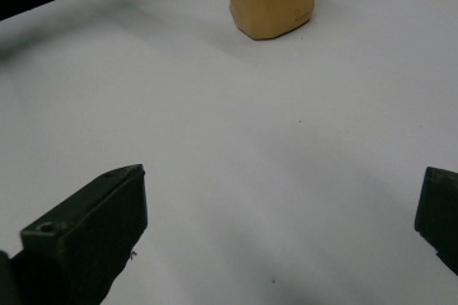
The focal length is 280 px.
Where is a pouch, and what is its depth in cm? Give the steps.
Location: (272, 17)
Edge pixels: (234, 20), (308, 20)
Span in the image = 308 − 234 = 74 px
Actual span ≈ 7.4 cm
Distance from the camera = focal length × actual span ÷ span in the image = 280 × 7.4 ÷ 74 = 28.0 cm
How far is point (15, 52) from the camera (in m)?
0.374
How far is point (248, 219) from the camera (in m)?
0.157
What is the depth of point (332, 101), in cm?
20.4
